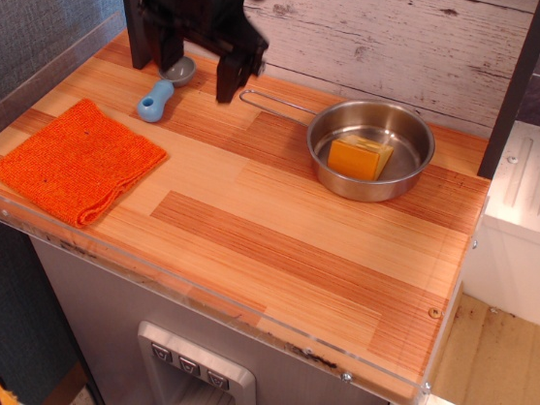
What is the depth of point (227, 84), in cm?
40.8
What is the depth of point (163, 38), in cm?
42.0
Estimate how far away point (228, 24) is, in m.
0.389
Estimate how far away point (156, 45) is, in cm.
42.2
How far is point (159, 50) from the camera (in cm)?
42.5
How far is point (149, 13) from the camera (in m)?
0.408
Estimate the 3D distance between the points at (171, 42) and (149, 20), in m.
0.031
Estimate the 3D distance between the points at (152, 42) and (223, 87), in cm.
6.2
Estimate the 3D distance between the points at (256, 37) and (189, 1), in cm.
4.8
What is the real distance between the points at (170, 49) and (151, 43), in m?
0.019
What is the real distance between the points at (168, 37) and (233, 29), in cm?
6.6
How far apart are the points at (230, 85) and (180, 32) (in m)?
0.052
